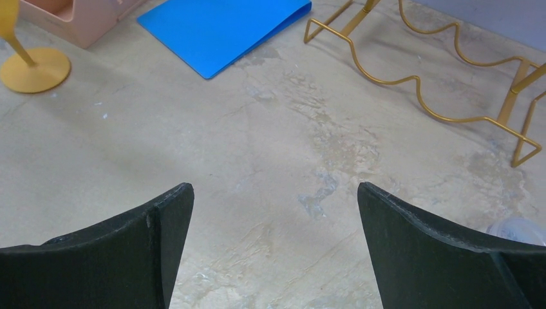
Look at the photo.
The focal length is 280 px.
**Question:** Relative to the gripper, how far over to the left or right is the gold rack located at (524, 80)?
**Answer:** 32.7 cm right

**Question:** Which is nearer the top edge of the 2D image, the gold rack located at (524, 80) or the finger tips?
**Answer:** the gold rack located at (524, 80)

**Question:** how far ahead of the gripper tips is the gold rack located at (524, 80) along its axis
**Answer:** ~22.8 cm

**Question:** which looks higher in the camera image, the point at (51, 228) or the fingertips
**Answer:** the fingertips

